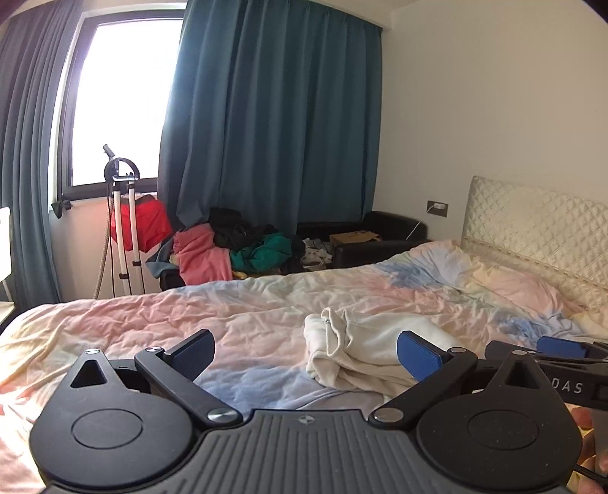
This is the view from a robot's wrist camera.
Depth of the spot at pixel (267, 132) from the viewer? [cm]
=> 173.3 centimetres.
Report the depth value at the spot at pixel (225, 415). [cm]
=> 6.1 centimetres.
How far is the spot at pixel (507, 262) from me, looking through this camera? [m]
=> 1.120 metres.
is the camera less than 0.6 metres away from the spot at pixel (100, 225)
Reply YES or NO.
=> NO.
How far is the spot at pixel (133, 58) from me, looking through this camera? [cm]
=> 124.7 centimetres.
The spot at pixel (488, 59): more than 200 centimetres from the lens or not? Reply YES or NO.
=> NO.
